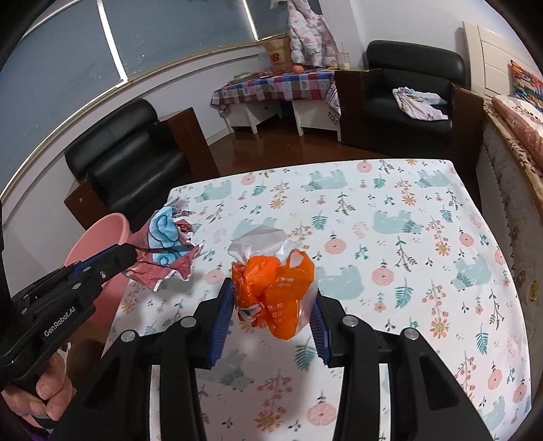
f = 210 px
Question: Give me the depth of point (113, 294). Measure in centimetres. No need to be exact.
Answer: 24 cm.

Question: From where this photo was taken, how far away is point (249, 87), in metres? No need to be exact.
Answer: 1.44 m.

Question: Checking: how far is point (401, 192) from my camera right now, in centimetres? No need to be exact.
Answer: 25 cm.

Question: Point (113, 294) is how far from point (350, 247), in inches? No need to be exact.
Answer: 13 in.

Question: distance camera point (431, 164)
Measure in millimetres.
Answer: 254 mm.

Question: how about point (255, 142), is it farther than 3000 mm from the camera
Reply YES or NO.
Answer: NO.

